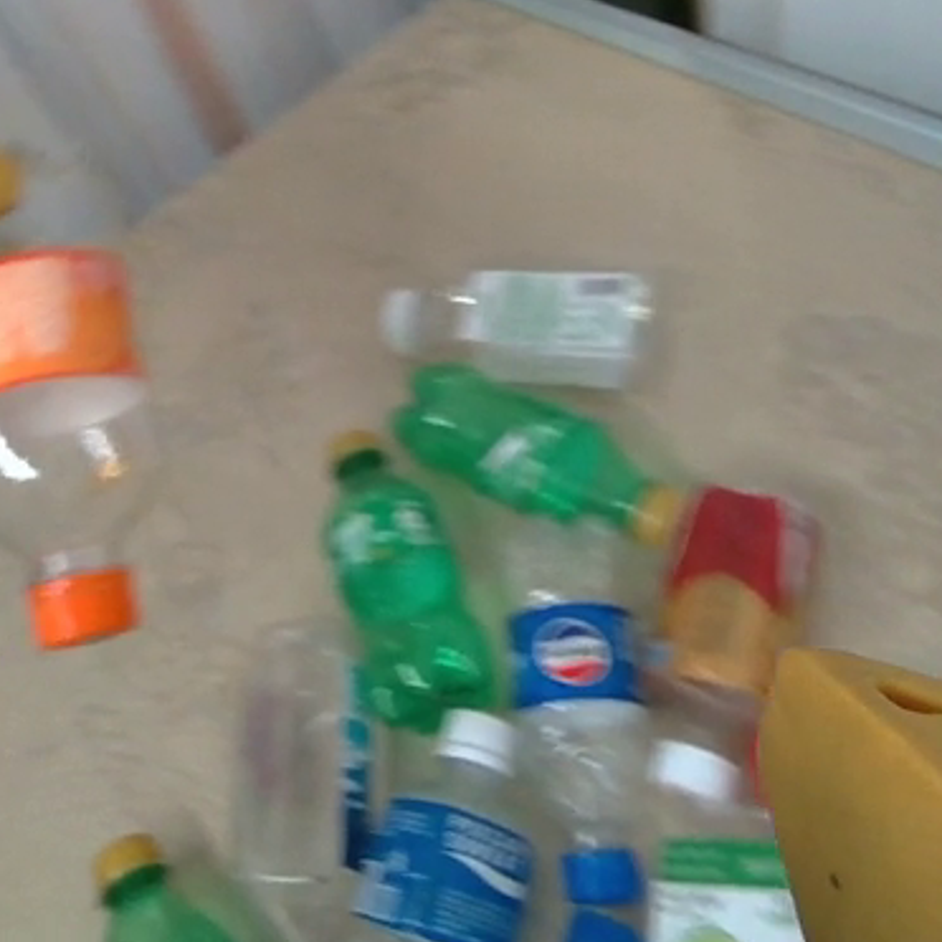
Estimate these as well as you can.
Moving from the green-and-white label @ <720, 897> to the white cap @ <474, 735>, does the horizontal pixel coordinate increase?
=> No.
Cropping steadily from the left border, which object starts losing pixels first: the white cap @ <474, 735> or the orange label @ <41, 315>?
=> The orange label.
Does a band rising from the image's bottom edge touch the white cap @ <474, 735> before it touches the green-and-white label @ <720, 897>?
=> No.
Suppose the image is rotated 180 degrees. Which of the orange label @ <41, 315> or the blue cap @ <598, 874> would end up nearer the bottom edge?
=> The orange label.
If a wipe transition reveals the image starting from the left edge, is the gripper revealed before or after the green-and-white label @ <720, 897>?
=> Before.
